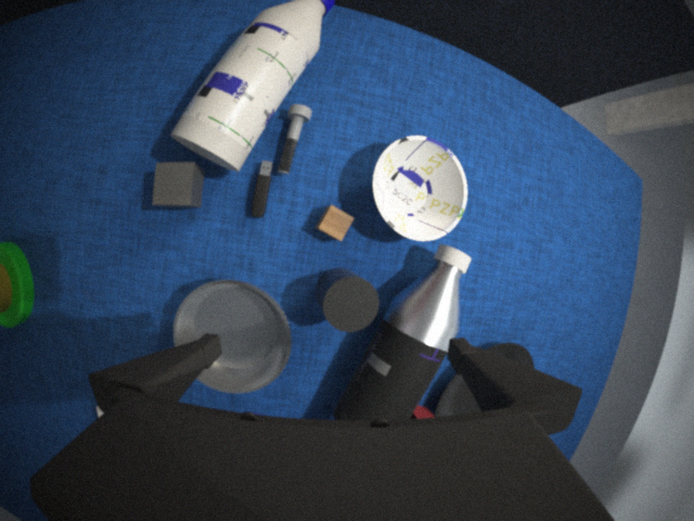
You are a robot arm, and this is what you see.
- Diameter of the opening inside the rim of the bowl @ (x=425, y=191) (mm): 78 millimeters
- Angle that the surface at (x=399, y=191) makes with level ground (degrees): 0 degrees
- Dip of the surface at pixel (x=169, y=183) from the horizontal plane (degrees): 0 degrees
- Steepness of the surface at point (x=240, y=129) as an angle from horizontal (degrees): 45 degrees
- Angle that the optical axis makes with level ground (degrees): 76 degrees
